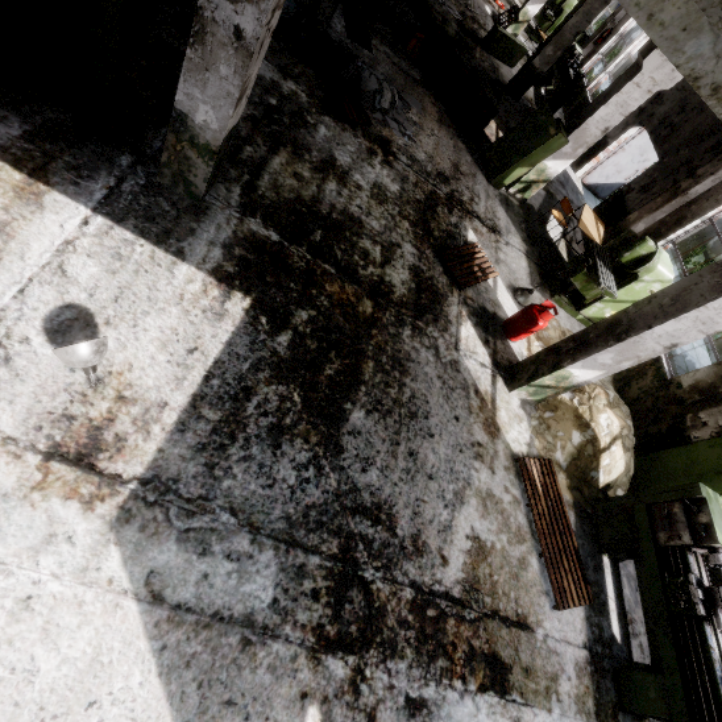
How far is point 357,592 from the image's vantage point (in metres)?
4.28

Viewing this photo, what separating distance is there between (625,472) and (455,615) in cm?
457

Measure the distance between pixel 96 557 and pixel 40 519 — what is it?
0.51m

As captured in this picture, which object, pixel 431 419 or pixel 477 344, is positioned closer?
pixel 431 419

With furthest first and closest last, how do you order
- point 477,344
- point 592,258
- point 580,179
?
point 580,179
point 592,258
point 477,344

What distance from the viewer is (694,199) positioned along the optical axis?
385 inches

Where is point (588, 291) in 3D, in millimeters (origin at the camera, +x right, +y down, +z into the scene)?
(4876, -1488, 9121)

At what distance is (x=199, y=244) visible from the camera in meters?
4.99

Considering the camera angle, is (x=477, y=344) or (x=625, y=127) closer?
(x=477, y=344)

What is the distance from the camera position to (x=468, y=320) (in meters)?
7.33

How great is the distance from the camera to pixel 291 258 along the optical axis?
570 cm

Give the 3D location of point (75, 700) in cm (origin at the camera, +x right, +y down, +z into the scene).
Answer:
(-197, 233, 289)

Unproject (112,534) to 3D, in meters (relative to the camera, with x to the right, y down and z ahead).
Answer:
(-2.01, 1.40, 3.38)

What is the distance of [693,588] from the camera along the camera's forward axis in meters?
5.36

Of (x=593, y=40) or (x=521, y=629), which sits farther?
(x=593, y=40)

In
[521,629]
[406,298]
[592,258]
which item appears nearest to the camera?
[521,629]

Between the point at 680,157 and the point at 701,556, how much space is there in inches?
387

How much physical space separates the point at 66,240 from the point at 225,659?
4.14 m

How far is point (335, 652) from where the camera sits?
3929mm

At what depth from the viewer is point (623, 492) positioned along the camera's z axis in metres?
7.55

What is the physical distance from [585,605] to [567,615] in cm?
47

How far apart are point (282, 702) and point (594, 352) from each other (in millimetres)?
5512

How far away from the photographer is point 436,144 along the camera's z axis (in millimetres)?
9584
